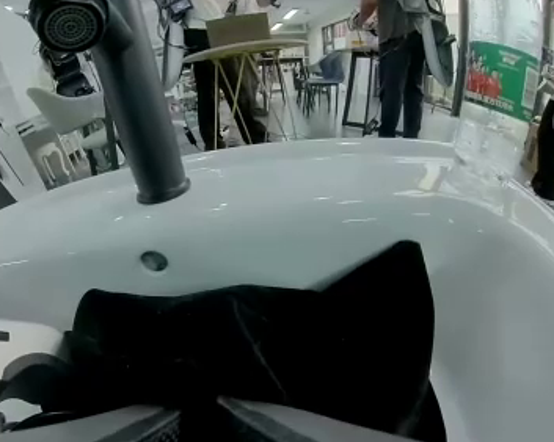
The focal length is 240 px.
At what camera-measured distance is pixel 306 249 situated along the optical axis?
157mm

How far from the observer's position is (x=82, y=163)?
85.54 inches

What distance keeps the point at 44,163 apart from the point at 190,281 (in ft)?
9.118

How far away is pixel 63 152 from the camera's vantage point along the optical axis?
74.72 inches

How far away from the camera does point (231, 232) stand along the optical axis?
14.8 centimetres

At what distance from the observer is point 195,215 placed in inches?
5.96

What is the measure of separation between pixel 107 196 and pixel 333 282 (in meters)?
0.200

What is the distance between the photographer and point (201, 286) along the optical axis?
0.505 feet

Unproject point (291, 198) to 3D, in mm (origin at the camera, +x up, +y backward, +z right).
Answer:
(15, -164, 9)

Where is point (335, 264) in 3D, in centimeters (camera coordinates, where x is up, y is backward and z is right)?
(-2.8, -16.2, 4.0)

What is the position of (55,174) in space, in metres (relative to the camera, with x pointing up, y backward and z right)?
(0.641, -1.846, -2.240)

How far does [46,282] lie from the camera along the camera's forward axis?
0.131 m

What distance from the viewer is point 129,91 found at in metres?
0.126

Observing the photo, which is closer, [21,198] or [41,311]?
[41,311]

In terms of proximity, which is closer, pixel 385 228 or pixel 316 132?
pixel 385 228

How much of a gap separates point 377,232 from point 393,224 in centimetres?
1.2

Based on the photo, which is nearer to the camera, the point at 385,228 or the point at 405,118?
the point at 385,228

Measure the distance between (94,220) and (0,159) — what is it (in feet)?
3.839

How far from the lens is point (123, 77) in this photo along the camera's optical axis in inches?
4.76

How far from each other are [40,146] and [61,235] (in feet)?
8.476

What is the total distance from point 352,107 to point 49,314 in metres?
2.693

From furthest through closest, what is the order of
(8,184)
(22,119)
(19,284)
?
(22,119), (8,184), (19,284)

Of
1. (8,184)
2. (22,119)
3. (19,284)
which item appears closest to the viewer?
(19,284)
